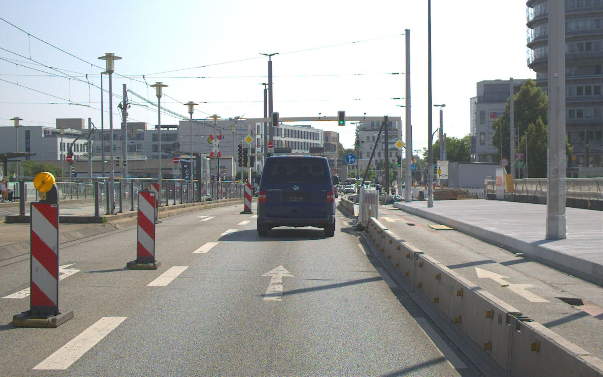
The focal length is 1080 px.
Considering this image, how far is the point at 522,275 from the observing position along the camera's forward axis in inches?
645

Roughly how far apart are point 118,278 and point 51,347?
6092 millimetres

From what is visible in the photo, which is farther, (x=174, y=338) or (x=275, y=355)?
(x=174, y=338)

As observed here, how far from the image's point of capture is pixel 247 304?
12.5 meters

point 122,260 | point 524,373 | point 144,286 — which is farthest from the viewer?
point 122,260

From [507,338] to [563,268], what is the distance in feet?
36.4

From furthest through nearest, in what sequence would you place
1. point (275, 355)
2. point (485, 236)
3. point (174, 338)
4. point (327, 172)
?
point (485, 236) > point (327, 172) > point (174, 338) > point (275, 355)

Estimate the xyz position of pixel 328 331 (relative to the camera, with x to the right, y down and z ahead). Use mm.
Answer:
(288, 1427, 10510)

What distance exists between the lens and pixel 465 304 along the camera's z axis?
32.1 ft

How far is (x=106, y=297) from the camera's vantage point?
12.9 meters

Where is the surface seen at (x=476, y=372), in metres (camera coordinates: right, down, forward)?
(1.36, 1.43, 8.26)

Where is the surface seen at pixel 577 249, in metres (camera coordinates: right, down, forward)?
(4.88, 1.14, 18.90)

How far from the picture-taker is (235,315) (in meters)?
11.6

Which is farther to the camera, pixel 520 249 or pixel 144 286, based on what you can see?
pixel 520 249

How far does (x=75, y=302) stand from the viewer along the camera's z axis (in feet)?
40.8

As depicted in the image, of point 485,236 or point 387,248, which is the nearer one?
point 387,248

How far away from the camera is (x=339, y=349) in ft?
30.6

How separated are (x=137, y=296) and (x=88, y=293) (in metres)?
0.79

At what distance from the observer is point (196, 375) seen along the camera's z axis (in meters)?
8.11

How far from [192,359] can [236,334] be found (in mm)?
1493

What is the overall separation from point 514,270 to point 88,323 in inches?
330

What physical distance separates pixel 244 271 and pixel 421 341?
22.5 feet

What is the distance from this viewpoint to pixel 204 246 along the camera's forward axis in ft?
71.7
